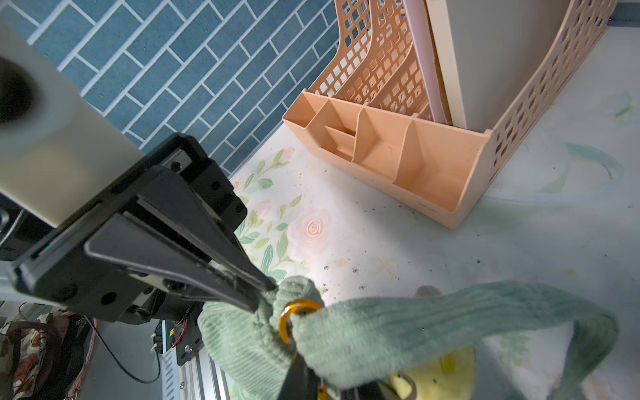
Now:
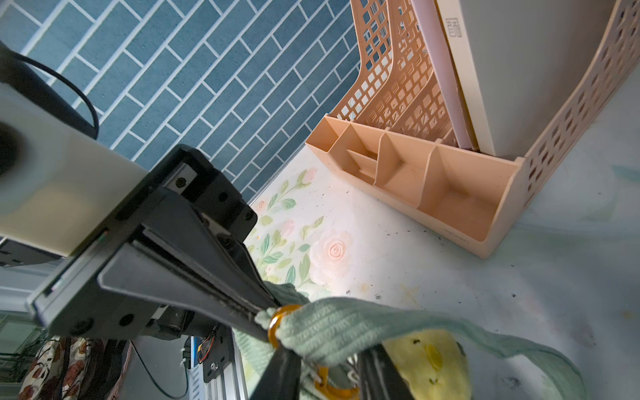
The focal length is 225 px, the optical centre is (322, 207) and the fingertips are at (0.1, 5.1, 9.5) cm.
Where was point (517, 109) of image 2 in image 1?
[487, 84]
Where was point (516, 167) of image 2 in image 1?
[485, 139]
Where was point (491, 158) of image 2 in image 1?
[462, 131]
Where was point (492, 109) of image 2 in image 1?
[465, 81]
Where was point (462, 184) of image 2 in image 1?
[436, 158]
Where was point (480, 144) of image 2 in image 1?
[453, 117]
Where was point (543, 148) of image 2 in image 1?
[509, 123]
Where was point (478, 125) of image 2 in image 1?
[452, 98]
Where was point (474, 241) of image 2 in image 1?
[445, 212]
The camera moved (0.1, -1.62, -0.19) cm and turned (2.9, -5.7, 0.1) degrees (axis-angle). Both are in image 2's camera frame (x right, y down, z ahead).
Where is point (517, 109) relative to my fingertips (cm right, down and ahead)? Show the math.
In image 1: (487, 84)
Lens distortion: small
With the camera's turn undone = (487, 84) rotated by (-2.9, 5.7, -0.1) degrees = (519, 89)
Disparity in y = 89 - 109 = -20 px
Pixels from centre = 89 - 207 = -118 px
Depth = (focal length × move down - pixels from centre × move ahead) / disparity = (225 × (-1.62) - (-118) × (-0.19)) / (-20) = (-364.5 - 22.42) / (-20) = -386.92 / (-20) = 19.3 cm
Right of the camera ≈ 16.7 cm
Down from the camera ≈ -7.8 cm
From the fingertips = (right, down, depth) - fingertips = (16.7, -7.8, 19.3) - (0.1, 5.1, 9.5) = (16.6, -12.9, 9.8) cm
If I closed now, would that point be between the fingertips? no
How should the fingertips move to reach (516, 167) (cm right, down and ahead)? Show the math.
In image 1: (485, 139)
Lens distortion: small, but non-square pixels can throw off triangulation
Estimated depth ≈ 20.0 cm
Right of the camera ≈ 17.2 cm
Down from the camera ≈ -3.3 cm
From the fingertips = (right, down, depth) - fingertips = (17.2, -3.3, 20.0) - (0.1, 5.1, 9.5) = (17.1, -8.4, 10.5) cm
If I closed now, would that point be between the fingertips? no
